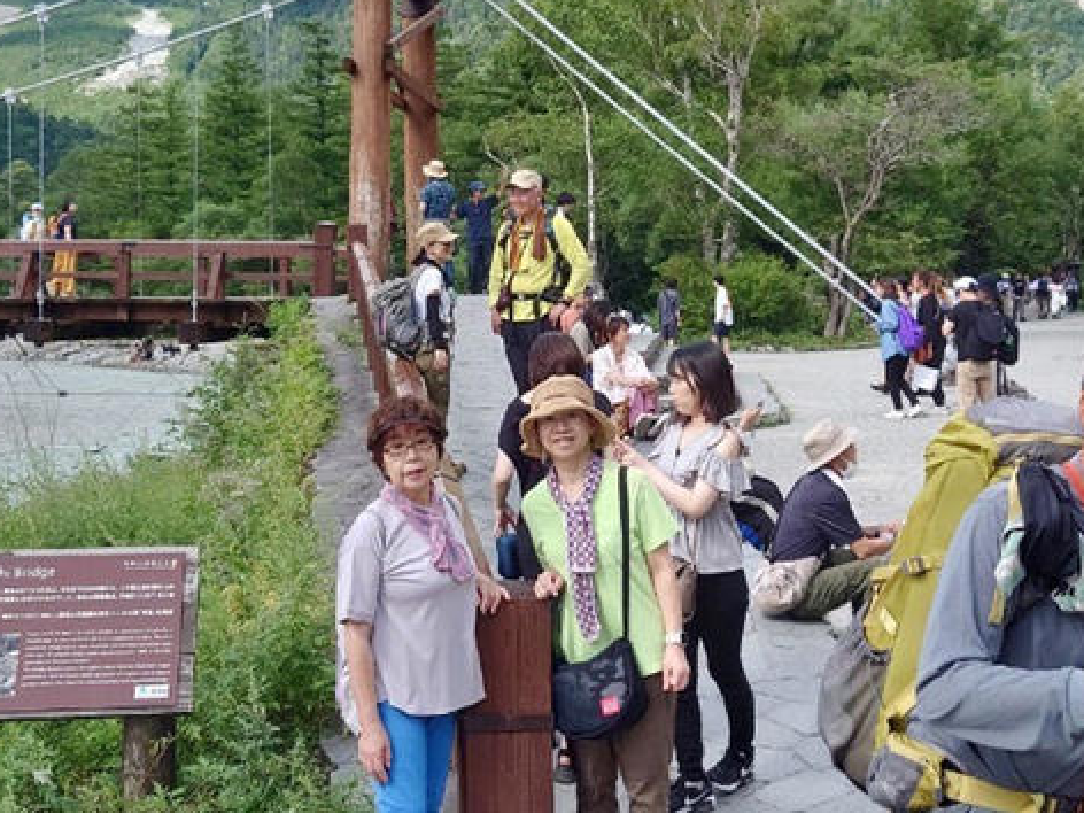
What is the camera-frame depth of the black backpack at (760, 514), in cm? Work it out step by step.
Edges: (766, 477), (745, 544)
Physical span parallel to the image plane: about 22.9 cm
Span in pixels = sqrt((766 - 745)^2 + (544 - 477)^2) = 70 px
Focal length: about 1470 px
Distance from the camera = focal length * physical span / span in pixels = 1470 * 22.9 / 70 = 480.9 cm
